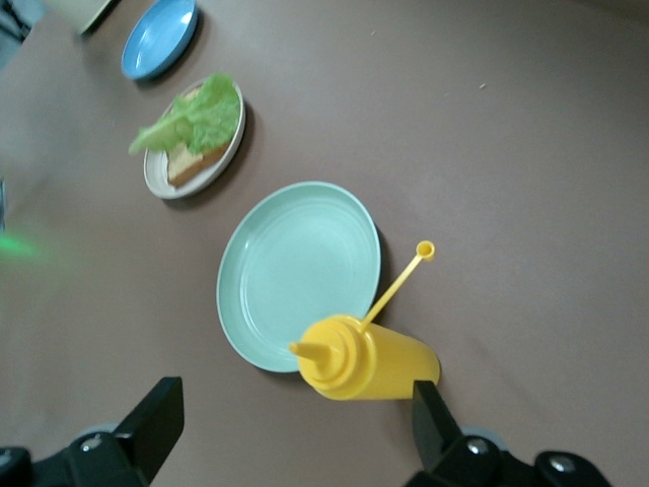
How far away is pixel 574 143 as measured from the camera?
12.91 inches

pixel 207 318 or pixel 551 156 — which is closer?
pixel 551 156

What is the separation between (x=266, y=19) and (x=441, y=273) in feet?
1.666

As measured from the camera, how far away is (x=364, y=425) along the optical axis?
0.339 meters

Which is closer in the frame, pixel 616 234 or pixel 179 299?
pixel 616 234

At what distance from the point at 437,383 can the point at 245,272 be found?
0.789 feet

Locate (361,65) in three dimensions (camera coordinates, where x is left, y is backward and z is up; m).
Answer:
(-0.042, -0.481, 0.221)

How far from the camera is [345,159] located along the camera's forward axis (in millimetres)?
445

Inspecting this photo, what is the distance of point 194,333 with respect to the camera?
1.565 ft

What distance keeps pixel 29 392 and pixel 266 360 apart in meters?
0.481

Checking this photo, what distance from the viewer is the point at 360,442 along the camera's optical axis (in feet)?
1.102

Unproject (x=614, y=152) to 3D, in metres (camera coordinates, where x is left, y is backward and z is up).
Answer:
(-0.229, -0.311, 0.074)

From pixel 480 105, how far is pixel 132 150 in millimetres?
456

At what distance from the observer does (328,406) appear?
1.185 ft

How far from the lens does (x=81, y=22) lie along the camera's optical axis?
38.48 inches

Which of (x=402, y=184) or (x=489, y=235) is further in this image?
(x=402, y=184)

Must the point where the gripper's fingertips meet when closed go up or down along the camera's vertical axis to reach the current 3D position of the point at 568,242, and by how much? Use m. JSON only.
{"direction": "up", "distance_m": 0.062}

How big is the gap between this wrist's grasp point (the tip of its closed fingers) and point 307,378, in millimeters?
54

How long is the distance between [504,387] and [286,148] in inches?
14.14

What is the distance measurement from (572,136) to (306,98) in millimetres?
312

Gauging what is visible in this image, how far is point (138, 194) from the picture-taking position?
638mm

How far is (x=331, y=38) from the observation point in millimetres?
525

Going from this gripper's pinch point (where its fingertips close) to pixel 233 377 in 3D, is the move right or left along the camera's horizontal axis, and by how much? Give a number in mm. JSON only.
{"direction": "left", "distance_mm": 91}

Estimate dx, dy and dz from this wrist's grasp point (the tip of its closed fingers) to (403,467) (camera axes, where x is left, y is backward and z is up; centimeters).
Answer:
(-7.2, -15.0, -11.9)

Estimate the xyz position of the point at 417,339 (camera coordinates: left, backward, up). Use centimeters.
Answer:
(-7.8, -34.0, -8.2)

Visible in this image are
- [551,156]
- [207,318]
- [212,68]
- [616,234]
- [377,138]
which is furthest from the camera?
[212,68]

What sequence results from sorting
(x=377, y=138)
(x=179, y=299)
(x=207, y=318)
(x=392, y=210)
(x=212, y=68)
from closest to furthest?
(x=392, y=210) < (x=377, y=138) < (x=207, y=318) < (x=179, y=299) < (x=212, y=68)
